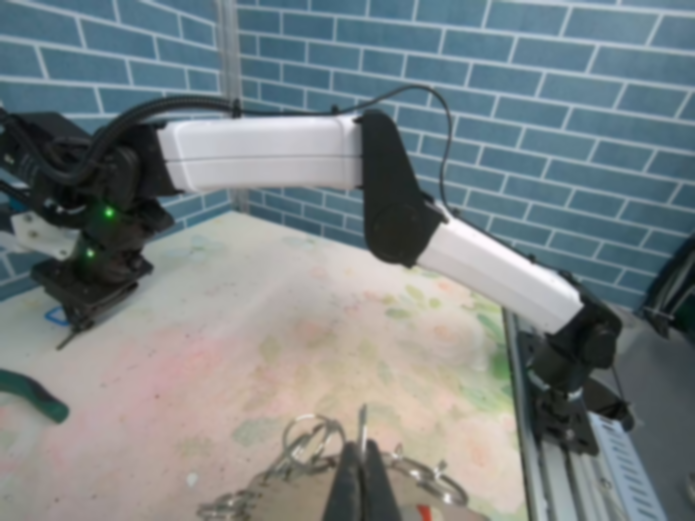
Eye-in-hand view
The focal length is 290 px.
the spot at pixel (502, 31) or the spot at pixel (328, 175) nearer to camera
spot at pixel (328, 175)

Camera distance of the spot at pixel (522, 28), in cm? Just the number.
52.4

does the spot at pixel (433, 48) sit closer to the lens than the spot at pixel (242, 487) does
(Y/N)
N.

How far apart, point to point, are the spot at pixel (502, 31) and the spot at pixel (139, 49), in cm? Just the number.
63.9

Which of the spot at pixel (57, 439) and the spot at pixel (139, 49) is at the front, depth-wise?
spot at pixel (57, 439)

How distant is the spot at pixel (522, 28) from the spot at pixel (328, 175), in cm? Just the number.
50.5

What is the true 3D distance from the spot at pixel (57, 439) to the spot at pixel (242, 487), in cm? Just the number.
18.8

